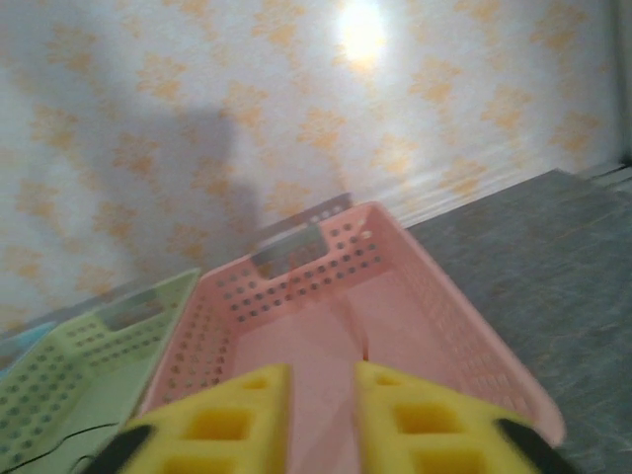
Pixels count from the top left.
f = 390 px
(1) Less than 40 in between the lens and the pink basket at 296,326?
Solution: Yes.
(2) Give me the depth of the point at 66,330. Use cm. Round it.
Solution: 45 cm.
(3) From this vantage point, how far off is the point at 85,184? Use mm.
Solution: 468 mm.
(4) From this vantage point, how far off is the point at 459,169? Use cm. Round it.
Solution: 48 cm.
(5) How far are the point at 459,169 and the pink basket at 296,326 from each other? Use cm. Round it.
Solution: 28 cm.
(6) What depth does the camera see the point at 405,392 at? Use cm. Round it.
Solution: 7 cm.
